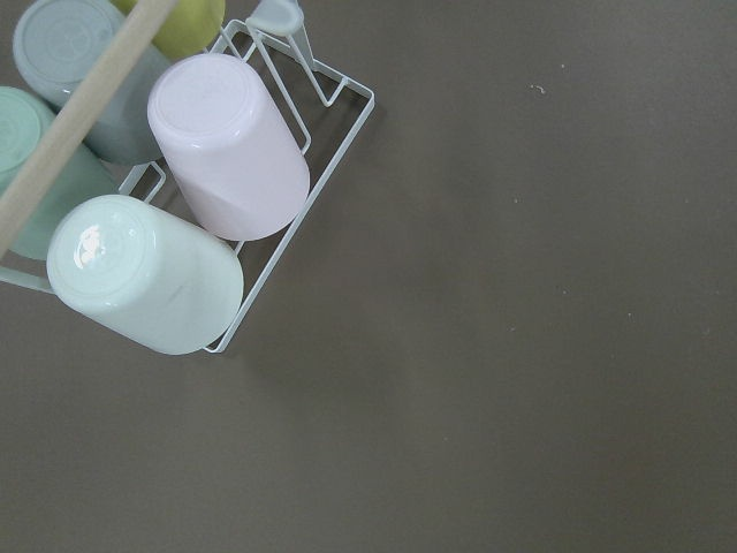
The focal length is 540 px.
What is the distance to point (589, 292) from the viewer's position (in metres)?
0.378

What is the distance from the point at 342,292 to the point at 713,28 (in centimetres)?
34.6

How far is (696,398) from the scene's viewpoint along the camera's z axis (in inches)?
14.34

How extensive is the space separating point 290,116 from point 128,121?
141 millimetres

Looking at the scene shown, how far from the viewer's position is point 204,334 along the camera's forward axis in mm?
291

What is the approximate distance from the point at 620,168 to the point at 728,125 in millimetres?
88

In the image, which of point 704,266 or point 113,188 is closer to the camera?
point 113,188

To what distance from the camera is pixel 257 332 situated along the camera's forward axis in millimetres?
383

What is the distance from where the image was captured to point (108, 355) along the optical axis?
0.385 metres

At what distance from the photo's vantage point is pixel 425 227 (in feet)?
1.279

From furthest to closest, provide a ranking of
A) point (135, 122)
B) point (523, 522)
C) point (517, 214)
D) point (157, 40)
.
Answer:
1. point (517, 214)
2. point (523, 522)
3. point (157, 40)
4. point (135, 122)

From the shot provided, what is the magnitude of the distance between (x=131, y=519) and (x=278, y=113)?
0.952 feet

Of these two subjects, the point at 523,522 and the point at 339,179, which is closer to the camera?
the point at 523,522

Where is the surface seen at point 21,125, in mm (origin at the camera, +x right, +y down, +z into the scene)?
(-164, -73, 251)

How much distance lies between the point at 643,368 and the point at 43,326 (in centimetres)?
42.7

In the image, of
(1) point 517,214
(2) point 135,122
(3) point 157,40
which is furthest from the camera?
(1) point 517,214

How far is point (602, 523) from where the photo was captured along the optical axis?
0.354m

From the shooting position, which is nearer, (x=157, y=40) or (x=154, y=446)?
(x=157, y=40)

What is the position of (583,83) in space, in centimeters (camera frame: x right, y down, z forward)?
(16.1, -14.7, 40.2)

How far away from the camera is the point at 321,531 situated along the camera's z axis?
36.1cm

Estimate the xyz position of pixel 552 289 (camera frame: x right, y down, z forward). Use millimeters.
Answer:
(130, 7, 379)

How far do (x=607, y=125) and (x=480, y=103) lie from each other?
0.095 m

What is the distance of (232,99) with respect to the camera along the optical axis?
0.249 m
